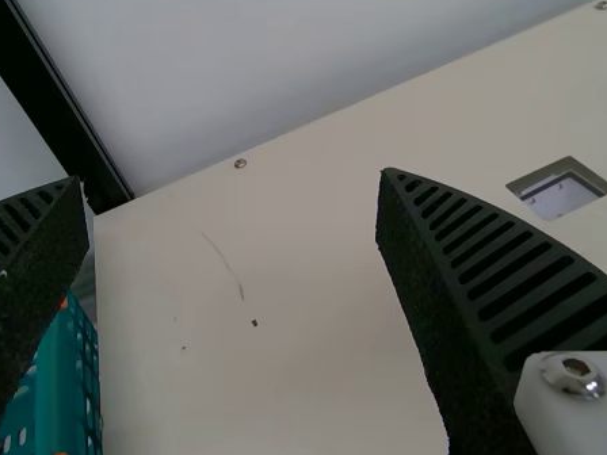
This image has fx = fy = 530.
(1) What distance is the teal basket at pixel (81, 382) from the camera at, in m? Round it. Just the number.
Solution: 0.41
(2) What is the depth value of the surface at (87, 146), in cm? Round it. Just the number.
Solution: 56
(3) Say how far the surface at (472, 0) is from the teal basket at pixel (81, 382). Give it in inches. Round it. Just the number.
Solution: 24
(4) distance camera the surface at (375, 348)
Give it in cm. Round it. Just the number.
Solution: 39
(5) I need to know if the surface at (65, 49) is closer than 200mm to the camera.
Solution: nope
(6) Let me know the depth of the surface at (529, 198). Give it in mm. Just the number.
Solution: 458
